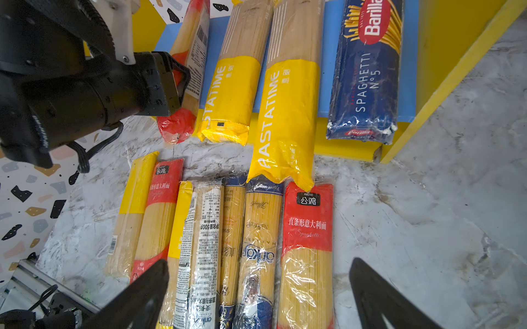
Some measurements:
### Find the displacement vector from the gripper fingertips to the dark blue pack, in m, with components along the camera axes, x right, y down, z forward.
(0.105, -0.105, 0.091)

